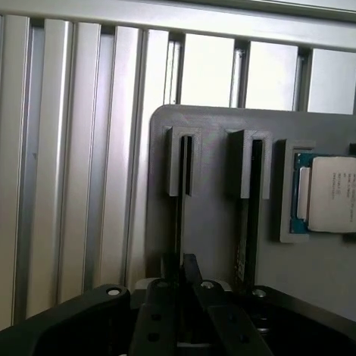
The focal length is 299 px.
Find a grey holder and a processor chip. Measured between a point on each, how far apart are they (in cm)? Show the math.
Grey holder: pixel (211, 144), depth ≈ 17.0 cm
Processor chip: pixel (338, 193), depth ≈ 16.2 cm
Offset across the image ≈ 7.4 cm
Depth offset = 17.0 - 16.2 = 0.8 cm
Total distance = sqrt(offset across the image^2 + depth offset^2) = sqrt(7.4^2 + 0.8^2) = 7.4 cm
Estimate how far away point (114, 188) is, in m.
0.175
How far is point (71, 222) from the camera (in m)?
0.174
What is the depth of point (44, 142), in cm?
17.1
